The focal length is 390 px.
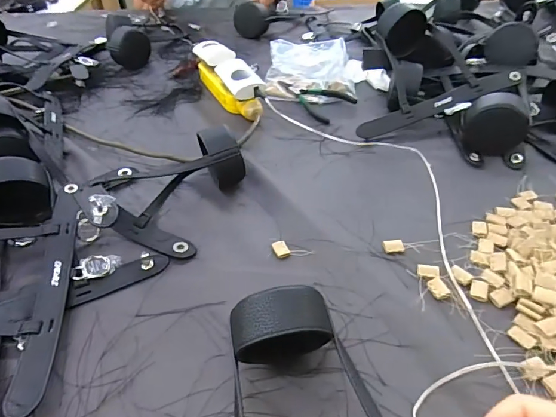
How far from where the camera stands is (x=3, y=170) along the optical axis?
0.423 metres

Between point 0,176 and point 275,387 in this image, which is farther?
point 0,176

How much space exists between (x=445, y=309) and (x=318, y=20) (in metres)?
0.785

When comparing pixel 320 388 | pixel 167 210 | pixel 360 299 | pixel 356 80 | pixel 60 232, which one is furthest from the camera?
pixel 356 80

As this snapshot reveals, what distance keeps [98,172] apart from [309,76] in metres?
0.378

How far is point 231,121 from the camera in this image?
2.090 feet

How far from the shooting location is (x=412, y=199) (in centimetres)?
46.9

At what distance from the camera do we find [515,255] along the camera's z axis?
0.390m

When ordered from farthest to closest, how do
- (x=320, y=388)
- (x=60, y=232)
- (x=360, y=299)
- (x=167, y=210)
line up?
(x=167, y=210), (x=60, y=232), (x=360, y=299), (x=320, y=388)

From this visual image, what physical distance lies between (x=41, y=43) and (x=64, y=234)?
55.2cm

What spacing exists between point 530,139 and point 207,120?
1.589 ft

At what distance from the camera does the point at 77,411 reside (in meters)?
0.301

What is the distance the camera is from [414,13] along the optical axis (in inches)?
23.72

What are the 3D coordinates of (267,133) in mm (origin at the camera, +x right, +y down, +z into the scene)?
(-16, -115, 594)

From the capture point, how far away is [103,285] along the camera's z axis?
387 mm

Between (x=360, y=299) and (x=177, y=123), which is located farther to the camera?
(x=177, y=123)

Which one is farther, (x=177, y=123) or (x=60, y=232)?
(x=177, y=123)

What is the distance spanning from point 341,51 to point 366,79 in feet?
0.258

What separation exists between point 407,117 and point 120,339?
18.24 inches

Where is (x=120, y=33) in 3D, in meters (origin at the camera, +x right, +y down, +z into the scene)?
(-0.307, -0.341, 0.756)

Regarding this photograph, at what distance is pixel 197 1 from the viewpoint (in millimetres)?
1075

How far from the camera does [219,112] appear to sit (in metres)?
0.651

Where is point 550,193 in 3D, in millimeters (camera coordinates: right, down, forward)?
(327, -18, 470)
